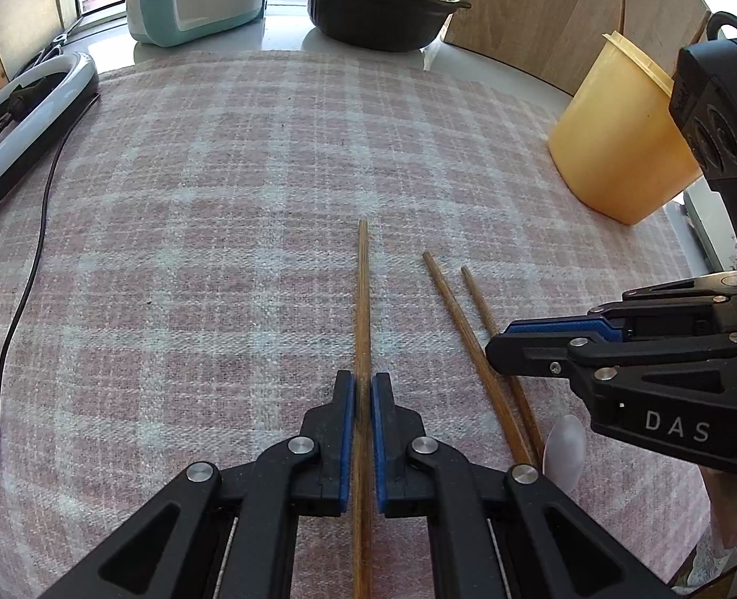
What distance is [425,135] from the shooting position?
20.8 cm

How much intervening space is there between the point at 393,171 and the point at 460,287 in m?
0.080

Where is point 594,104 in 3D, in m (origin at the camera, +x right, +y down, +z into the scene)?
(0.184, -0.157, 0.178)

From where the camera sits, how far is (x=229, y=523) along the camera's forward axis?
61 mm

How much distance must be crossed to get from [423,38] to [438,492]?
380mm

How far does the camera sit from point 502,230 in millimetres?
186

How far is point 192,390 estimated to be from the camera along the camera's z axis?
0.366 feet

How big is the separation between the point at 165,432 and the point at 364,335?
0.093 meters

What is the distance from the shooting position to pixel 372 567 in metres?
0.098

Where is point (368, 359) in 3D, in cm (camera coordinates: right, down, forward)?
(0.0, 2.5, 13.2)

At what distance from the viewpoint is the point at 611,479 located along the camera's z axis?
0.136 metres

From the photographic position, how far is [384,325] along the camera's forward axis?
0.143 meters

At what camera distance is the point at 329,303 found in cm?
14.1

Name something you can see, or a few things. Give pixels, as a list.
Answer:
- black pot (379, 14)
- tall yellow plastic cup (621, 141)
- white ring light (15, 120)

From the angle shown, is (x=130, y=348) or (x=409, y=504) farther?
(x=130, y=348)

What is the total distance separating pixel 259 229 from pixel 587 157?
0.832 feet

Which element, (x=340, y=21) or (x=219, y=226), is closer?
(x=219, y=226)

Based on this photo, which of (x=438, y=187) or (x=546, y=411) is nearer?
(x=546, y=411)
